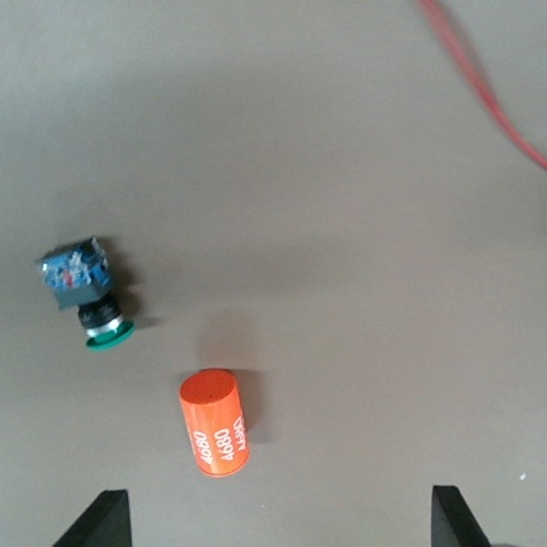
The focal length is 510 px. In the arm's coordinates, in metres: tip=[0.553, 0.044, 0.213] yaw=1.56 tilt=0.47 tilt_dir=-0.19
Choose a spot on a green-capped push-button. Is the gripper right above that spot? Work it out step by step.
Green-capped push-button: at (90, 297)
Going straight down, the gripper lands at: (328, 226)
Offset right in the image ≈ -0.169 m
Offset up in the image ≈ -0.043 m
Image right, in the arm's axes = (cos(yaw), sin(yaw)) = (cos(1.56), sin(1.56)) = (0.011, 1.000)
Image up, in the arm's axes = (-sin(yaw), cos(yaw)) = (-1.000, 0.011)
Move = offset right × image right + offset up × image up = -0.169 × (0.011, 1.000) + (-0.043) × (-1.000, 0.011) = (0.041, -0.169) m
Goal = tip + move = (0.553, 0.044) + (0.041, -0.169) = (0.594, -0.125) m
Distance to move = √(0.041² + (-0.169)²) = 0.174 m
Lined up (within 0.02 m)? 0.174 ≥ 0.02, so no
